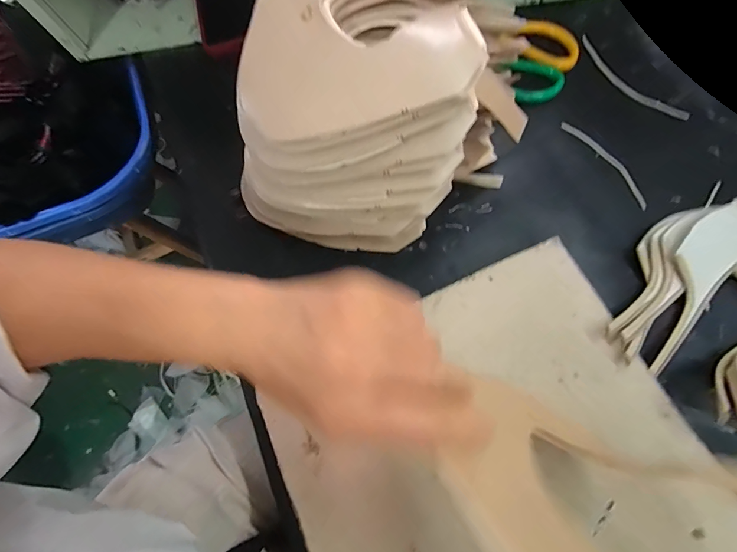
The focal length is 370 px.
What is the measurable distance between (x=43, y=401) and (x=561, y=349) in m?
1.386

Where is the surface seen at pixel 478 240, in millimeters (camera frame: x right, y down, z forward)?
(107, -35, 364)

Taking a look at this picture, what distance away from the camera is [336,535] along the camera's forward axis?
27.6cm

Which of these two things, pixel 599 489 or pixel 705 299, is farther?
pixel 705 299

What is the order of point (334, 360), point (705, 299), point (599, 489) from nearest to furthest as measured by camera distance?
point (334, 360) → point (599, 489) → point (705, 299)

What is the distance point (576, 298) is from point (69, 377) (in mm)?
1345

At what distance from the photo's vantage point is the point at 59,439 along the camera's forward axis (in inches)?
42.64

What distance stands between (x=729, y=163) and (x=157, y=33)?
670mm

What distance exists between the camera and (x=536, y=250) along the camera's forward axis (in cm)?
33.2

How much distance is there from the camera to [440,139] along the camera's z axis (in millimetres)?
268

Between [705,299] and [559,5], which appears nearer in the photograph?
[705,299]

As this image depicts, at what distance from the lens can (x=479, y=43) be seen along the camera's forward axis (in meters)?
0.250

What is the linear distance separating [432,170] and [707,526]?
315 mm

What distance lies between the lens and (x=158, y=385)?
1.088 m

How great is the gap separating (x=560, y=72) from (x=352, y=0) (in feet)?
0.823

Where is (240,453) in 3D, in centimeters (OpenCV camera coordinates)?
(-14.0, 19.5, 40.6)

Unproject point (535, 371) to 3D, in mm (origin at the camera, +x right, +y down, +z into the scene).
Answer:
(135, 77, 300)

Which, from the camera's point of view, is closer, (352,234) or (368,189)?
(368,189)

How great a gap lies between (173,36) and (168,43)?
0.012 meters

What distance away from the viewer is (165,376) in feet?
3.543

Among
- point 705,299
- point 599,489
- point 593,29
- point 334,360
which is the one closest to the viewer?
point 334,360

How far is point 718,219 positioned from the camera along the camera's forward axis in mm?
326

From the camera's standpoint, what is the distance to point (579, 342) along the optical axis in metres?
0.306
